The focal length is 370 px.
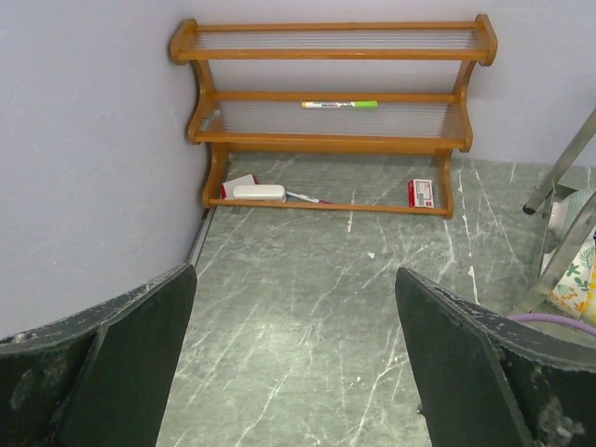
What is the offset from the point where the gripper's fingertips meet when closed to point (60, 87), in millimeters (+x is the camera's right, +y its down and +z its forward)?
(-248, -163, 226)

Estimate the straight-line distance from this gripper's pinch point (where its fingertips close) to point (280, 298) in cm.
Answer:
50.6

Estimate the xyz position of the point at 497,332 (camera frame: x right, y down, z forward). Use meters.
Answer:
(0.046, 0.024, 0.082)

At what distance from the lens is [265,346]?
23.42 inches

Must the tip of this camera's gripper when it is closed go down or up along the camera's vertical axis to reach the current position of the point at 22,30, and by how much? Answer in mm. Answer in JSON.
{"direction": "up", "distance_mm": 197}

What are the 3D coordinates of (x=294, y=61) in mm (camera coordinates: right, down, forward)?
(-4, -308, 683)

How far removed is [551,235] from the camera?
59.7 cm

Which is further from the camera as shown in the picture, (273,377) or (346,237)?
(346,237)

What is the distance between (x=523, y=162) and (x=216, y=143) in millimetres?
670

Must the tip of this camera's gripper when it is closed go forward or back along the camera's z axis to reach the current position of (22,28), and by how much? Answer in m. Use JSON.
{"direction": "forward", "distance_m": 0.179}

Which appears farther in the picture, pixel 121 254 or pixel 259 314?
pixel 259 314

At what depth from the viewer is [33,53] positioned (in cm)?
34.0

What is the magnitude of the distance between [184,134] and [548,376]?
2.226 feet

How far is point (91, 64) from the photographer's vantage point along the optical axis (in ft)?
1.36

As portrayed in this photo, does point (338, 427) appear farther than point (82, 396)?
Yes

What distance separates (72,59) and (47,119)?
7.7 cm

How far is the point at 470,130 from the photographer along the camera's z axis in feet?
2.00

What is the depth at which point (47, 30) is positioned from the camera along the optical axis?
354 mm

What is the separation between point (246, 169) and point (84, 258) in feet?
1.46

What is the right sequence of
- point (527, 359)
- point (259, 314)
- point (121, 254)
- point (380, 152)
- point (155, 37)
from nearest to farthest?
point (527, 359) < point (121, 254) < point (155, 37) < point (259, 314) < point (380, 152)

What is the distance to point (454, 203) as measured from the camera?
0.74 m

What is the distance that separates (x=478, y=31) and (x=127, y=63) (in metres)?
0.53

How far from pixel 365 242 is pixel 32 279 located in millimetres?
520

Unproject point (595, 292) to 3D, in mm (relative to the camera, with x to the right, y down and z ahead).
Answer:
(405, 91, 490)

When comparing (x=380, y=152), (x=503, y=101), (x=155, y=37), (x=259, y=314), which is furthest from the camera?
(x=380, y=152)

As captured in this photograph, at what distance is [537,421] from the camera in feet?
0.21

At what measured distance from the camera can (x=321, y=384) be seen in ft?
1.83
